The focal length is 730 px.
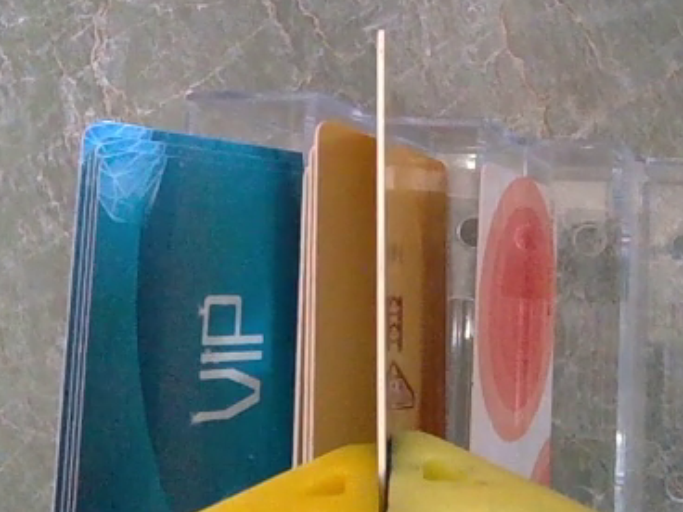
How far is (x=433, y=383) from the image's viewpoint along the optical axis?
136mm

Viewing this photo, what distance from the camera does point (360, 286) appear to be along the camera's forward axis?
0.12m

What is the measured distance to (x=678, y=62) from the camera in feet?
0.61

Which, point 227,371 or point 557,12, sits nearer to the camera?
point 227,371

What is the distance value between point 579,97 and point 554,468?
9.9 cm

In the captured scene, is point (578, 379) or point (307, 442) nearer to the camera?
point (307, 442)

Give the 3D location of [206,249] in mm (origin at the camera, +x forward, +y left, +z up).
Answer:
(120, 22, 1)

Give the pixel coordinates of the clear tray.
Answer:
(676,318)

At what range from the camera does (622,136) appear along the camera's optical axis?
192mm

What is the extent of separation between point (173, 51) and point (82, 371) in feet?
0.50

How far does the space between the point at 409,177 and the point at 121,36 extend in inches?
6.06

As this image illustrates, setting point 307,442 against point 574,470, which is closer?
point 307,442

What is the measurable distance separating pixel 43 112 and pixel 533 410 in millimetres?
191

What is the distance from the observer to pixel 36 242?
0.827 feet

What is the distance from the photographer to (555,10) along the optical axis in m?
0.20

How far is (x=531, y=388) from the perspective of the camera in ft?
0.51

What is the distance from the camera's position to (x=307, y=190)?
0.381 feet

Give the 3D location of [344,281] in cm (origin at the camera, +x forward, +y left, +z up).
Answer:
(11.8, -0.1, -0.4)
